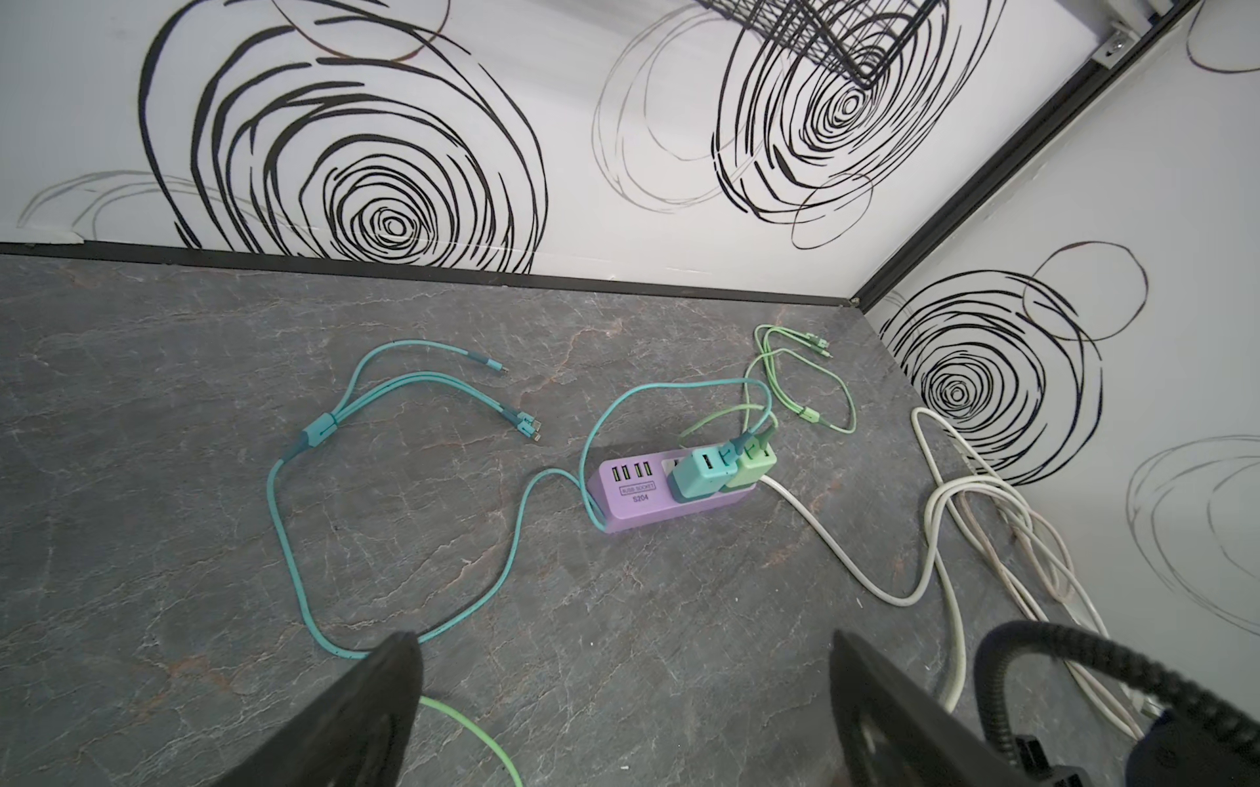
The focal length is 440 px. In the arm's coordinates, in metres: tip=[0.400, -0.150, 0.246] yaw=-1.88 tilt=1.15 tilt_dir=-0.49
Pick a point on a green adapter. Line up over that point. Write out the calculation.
Green adapter: pixel (750, 463)
Spot straight below the gripper: (473, 720)
Gap right in the image ≈ 0.186 m
Gap up in the image ≈ 0.169 m
Image right, in the arm's axes = (cos(yaw), sin(yaw)) = (cos(-1.88), sin(-1.88)) = (-0.304, -0.953)
Image up, in the arm's axes = (-sin(yaw), cos(yaw)) = (0.953, -0.304)
Move = gap right × image right + gap up × image up = 0.186 × (-0.304, -0.953) + 0.169 × (0.953, -0.304) = (0.105, -0.229) m
New position = tip + move = (0.400, -0.150) + (0.105, -0.229) = (0.505, -0.379) m
Length of the move = √(0.105² + (-0.229)²) = 0.252 m
Lined up before the move (within 0.02 m)? 0.252 ≥ 0.02, so no
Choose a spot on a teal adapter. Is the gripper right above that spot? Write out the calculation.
Teal adapter: pixel (703, 474)
Spot straight below the gripper: (473, 720)
Gap right in the image ≈ 0.137 m
Gap up in the image ≈ 0.148 m
Image right, in the arm's axes = (cos(yaw), sin(yaw)) = (cos(-1.88), sin(-1.88)) = (-0.304, -0.953)
Image up, in the arm's axes = (-sin(yaw), cos(yaw)) = (0.953, -0.304)
Move = gap right × image right + gap up × image up = 0.137 × (-0.304, -0.953) + 0.148 × (0.953, -0.304) = (0.099, -0.176) m
New position = tip + move = (0.400, -0.150) + (0.099, -0.176) = (0.499, -0.326) m
Length of the move = √(0.099² + (-0.176)²) = 0.202 m
Lined up (within 0.02 m)? 0.202 ≥ 0.02, so no
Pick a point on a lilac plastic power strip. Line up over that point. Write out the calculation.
Lilac plastic power strip: pixel (634, 507)
Spot straight below the gripper: (473, 720)
Gap right in the image ≈ 0.098 m
Gap up in the image ≈ 0.135 m
Image right, in the arm's axes = (cos(yaw), sin(yaw)) = (cos(-1.88), sin(-1.88)) = (-0.304, -0.953)
Image up, in the arm's axes = (-sin(yaw), cos(yaw)) = (0.953, -0.304)
Move = gap right × image right + gap up × image up = 0.098 × (-0.304, -0.953) + 0.135 × (0.953, -0.304) = (0.099, -0.134) m
New position = tip + move = (0.400, -0.150) + (0.099, -0.134) = (0.499, -0.284) m
Length of the move = √(0.099² + (-0.134)²) = 0.167 m
Lined up before the move (within 0.02 m)? 0.167 ≥ 0.02, so no
